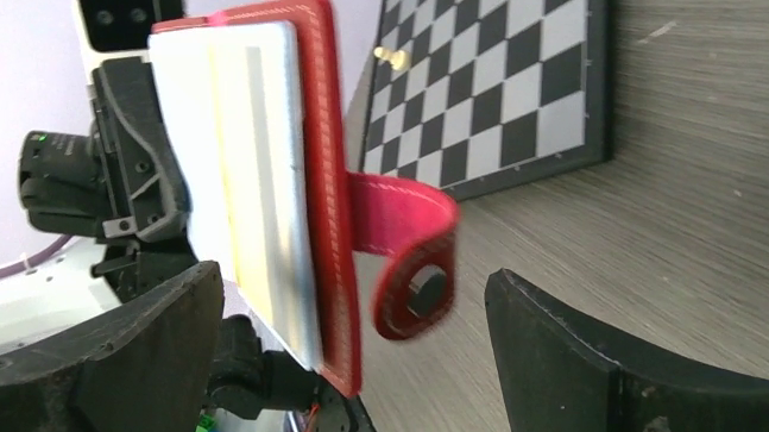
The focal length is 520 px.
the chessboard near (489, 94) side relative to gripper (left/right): right
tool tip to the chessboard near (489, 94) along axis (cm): 24
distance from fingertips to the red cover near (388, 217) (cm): 3
